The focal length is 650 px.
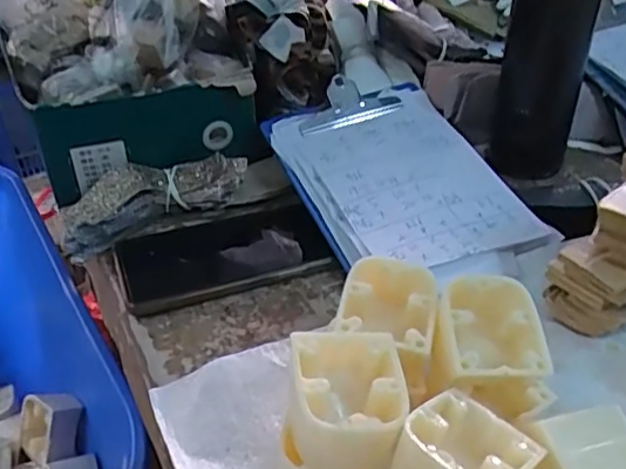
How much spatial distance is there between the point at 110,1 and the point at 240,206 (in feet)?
0.68

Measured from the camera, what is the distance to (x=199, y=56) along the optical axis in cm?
55.7

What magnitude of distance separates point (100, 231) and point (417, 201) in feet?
0.78

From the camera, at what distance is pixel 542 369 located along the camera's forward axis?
0.32 meters

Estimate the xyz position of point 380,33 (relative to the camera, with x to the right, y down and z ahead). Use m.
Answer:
(0.061, -0.182, 0.593)

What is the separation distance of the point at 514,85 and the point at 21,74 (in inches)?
16.27

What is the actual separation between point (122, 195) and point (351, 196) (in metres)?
0.17

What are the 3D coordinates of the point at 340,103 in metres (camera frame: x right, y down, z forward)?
(0.024, -0.113, 0.564)

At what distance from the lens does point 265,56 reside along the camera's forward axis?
56.4cm

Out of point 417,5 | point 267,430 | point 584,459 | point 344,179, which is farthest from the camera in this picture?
point 417,5

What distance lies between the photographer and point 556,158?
1.863 ft

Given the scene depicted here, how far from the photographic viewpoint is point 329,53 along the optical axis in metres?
0.58

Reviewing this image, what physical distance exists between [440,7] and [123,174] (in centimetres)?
39.6

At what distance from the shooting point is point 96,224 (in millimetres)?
481

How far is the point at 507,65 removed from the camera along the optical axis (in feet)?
1.80

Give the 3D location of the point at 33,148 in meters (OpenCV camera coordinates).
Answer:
(-0.754, -0.232, 1.762)

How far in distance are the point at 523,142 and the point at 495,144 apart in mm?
29

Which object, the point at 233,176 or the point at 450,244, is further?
the point at 233,176

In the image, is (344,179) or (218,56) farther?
(218,56)

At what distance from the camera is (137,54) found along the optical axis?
51.7 centimetres

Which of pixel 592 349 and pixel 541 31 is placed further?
pixel 541 31

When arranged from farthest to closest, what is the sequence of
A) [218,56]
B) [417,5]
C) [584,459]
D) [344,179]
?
[417,5] > [218,56] > [344,179] > [584,459]

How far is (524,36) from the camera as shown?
520 mm
